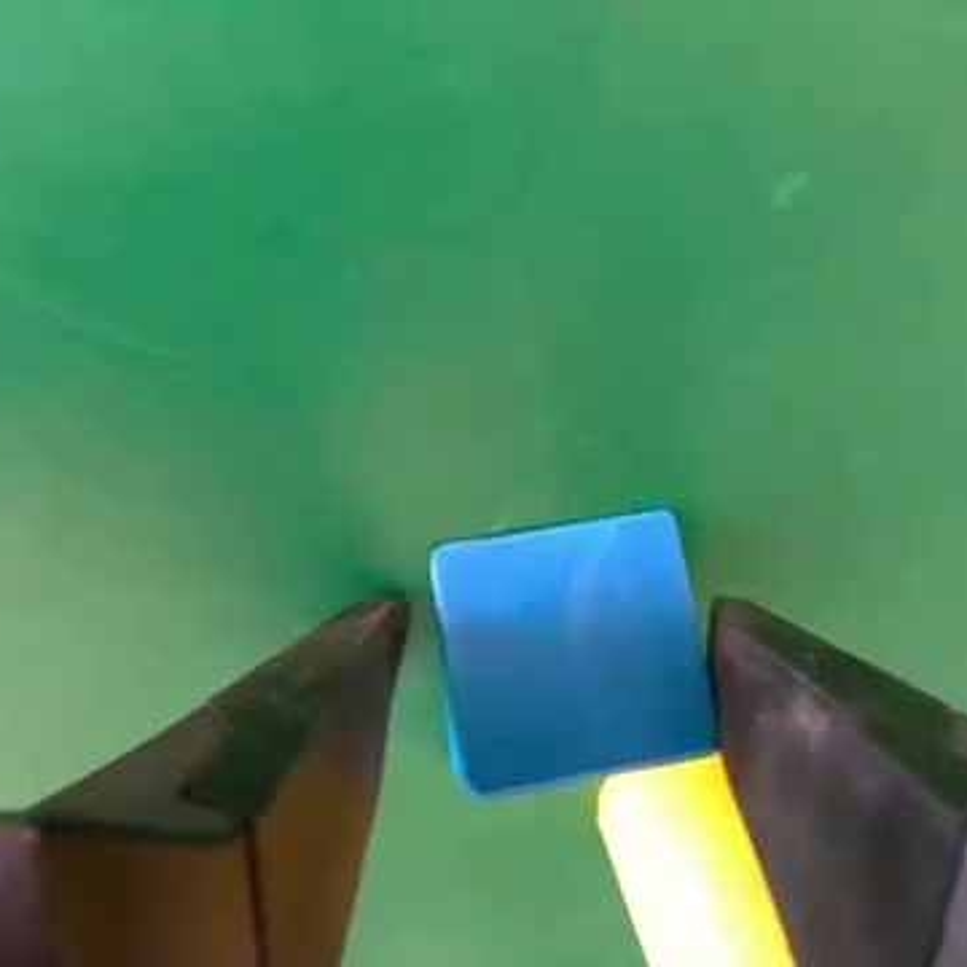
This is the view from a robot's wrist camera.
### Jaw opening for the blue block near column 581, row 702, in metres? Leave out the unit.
0.027

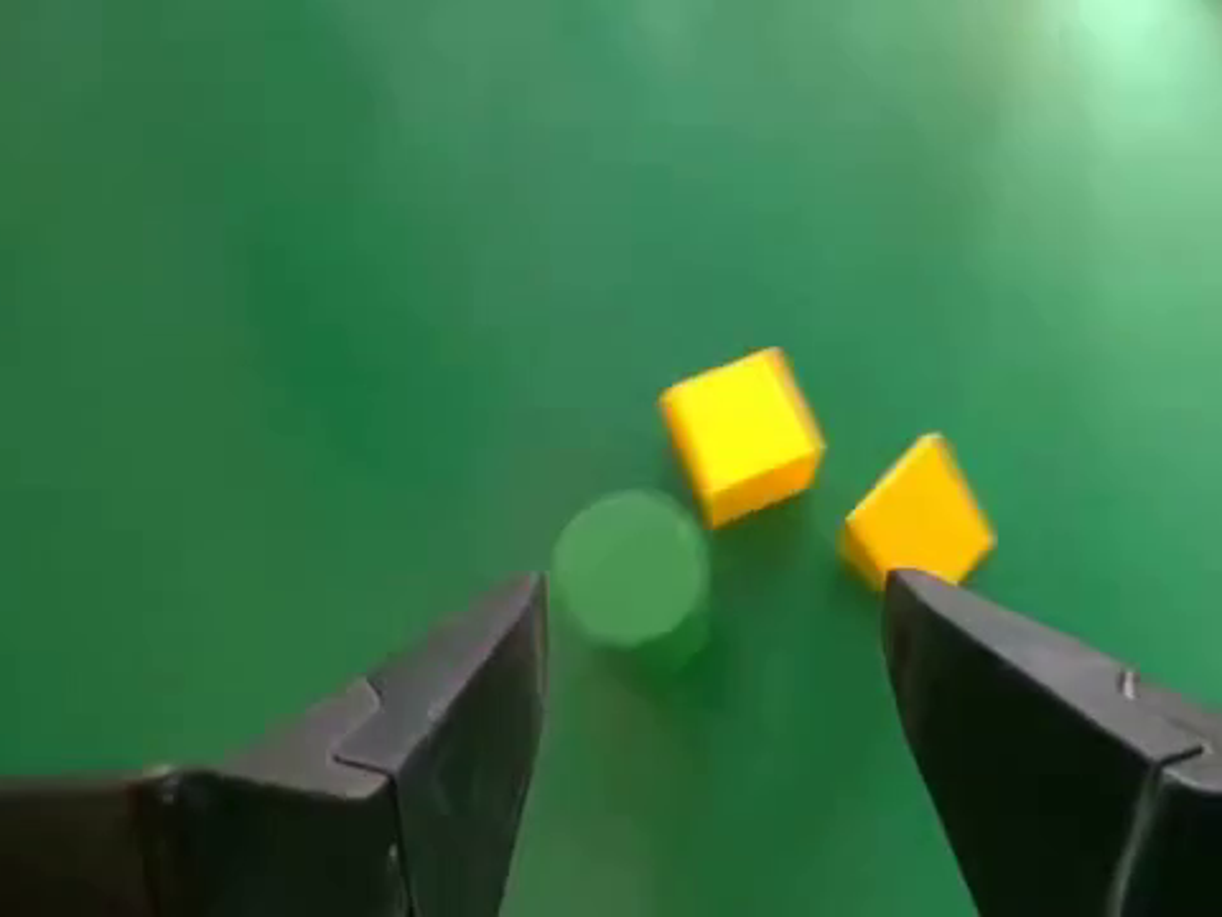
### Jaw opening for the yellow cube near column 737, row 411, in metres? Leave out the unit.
0.033

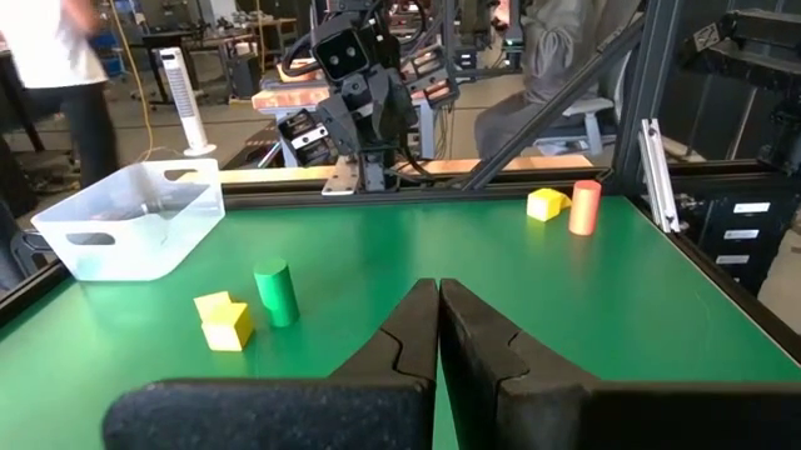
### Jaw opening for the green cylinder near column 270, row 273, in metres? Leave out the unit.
0.029

